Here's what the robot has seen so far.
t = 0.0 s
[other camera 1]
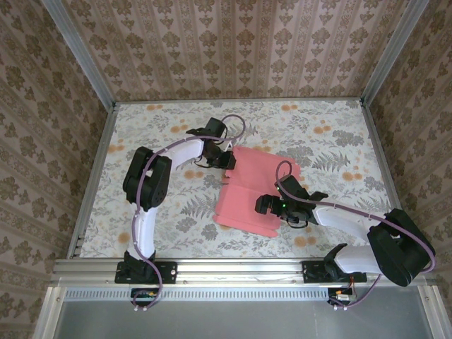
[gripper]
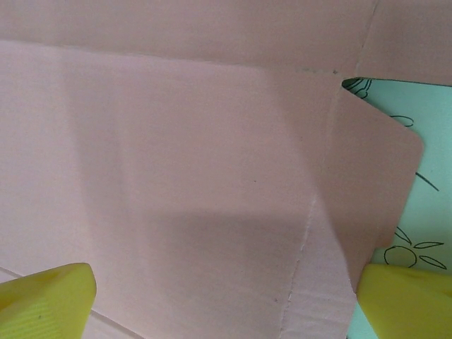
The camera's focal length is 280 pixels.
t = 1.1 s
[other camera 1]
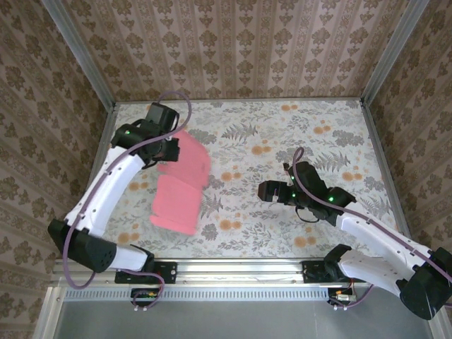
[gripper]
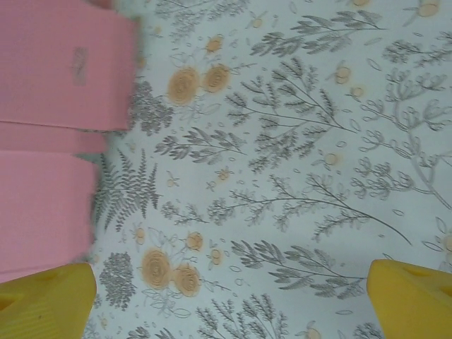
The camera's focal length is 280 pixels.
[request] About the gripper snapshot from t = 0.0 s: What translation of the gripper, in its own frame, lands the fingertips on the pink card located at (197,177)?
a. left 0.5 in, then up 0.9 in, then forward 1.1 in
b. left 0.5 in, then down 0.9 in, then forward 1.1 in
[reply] a. left 0.5 in, then up 0.9 in, then forward 1.1 in
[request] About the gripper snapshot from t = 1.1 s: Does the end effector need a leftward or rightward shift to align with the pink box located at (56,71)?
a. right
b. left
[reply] b. left
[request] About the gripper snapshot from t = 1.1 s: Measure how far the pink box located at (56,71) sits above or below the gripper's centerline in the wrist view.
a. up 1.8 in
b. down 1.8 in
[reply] a. up 1.8 in
